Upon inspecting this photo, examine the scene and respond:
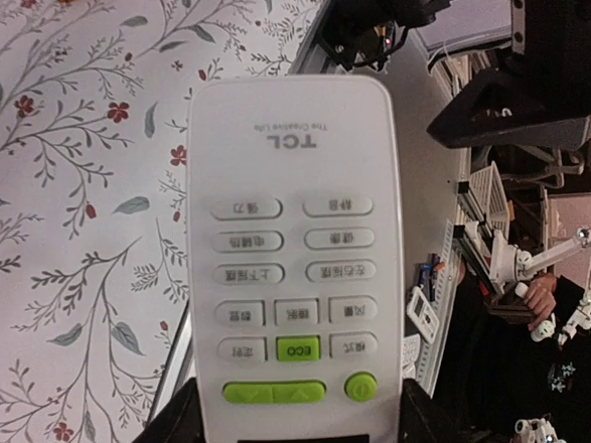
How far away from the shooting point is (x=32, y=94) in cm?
18.1

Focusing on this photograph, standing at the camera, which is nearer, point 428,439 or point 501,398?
point 428,439

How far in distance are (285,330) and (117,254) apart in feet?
0.640

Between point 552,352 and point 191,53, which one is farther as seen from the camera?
point 552,352

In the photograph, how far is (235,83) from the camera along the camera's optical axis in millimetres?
83

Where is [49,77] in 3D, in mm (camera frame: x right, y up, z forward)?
(-177, 103, 189)

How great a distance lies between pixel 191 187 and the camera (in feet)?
0.270

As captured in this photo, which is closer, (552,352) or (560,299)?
(552,352)

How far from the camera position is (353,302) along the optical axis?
3.19 inches

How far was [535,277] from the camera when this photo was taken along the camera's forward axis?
0.812 metres

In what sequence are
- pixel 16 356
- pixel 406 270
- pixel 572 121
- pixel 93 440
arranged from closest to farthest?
pixel 572 121, pixel 16 356, pixel 93 440, pixel 406 270

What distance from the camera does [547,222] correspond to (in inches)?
103.34

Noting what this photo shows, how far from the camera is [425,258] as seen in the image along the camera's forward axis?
1.870 feet

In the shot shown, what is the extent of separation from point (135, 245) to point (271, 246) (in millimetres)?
193

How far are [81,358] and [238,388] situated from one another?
19.4cm

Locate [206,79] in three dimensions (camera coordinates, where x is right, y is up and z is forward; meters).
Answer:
(-0.080, 0.128, 0.284)

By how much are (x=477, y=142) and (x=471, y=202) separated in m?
0.696

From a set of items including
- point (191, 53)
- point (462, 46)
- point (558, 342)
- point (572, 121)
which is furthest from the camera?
point (558, 342)

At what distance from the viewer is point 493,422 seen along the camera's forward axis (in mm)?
745

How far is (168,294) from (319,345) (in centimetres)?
20.6

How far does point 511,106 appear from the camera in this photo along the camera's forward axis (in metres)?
0.138

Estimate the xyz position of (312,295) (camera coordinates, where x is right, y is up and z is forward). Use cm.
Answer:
(0.4, -1.8, 8.1)

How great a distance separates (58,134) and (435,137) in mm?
234
